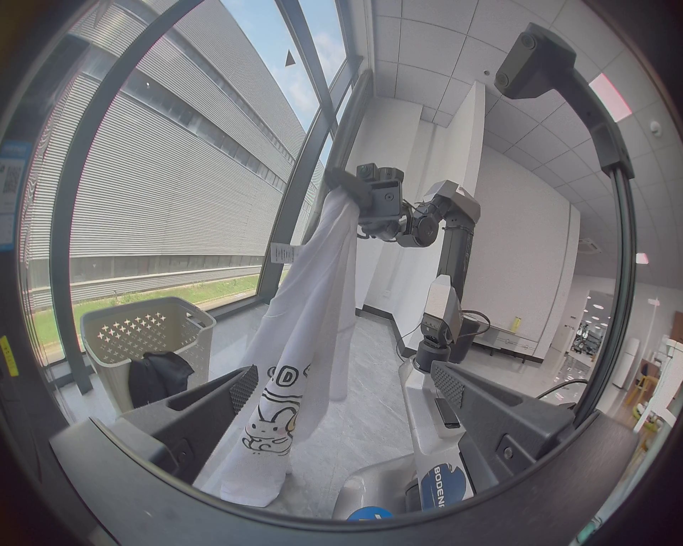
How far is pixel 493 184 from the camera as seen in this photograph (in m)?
1.943

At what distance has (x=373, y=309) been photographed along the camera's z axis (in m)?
2.170

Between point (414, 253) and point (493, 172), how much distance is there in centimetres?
174.3

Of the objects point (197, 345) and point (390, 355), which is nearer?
point (197, 345)

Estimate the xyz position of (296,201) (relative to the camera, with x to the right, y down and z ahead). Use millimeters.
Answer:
(-369, -590, 1421)

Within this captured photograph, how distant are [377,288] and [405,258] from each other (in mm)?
469

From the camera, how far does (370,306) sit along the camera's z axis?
2192 mm

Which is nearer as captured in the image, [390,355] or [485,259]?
[390,355]

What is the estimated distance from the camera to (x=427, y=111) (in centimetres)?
174.1

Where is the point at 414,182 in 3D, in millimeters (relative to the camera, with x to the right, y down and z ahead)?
(863, -1093, 1983)

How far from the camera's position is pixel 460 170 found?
129.7 centimetres

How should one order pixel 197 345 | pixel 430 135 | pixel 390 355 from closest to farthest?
pixel 197 345 < pixel 390 355 < pixel 430 135

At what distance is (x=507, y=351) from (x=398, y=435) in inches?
100.90

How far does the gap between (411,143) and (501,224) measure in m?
1.601

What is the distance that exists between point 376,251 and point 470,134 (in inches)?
58.11

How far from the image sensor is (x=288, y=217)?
4.666 ft

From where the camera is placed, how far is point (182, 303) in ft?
1.631

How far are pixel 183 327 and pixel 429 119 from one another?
10.198ft

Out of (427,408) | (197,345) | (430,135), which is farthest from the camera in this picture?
(430,135)

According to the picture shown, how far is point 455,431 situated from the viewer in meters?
0.229

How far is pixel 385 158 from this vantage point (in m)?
1.831

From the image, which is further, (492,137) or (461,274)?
(492,137)

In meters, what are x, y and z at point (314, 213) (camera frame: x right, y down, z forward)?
(-0.262, -0.586, 1.711)
